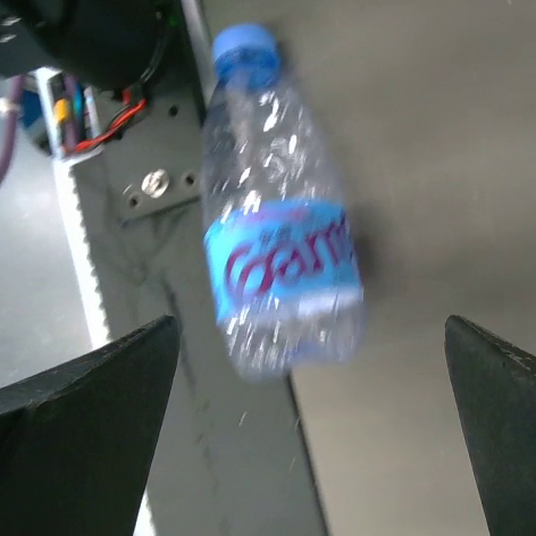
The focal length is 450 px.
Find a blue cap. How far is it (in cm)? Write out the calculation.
Pixel: (250, 35)
Edge pixels: (212, 44), (273, 38)
Span in pixels = √((273 − 212)² + (44 − 38)²) = 61 px
Real span ≈ 3.0 cm
Depth = focal length × real span ÷ span in pixels = 450 × 3.0 ÷ 61 = 22.1 cm
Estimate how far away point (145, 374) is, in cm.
12.1
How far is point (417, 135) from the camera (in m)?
0.210
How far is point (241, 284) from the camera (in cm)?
16.3
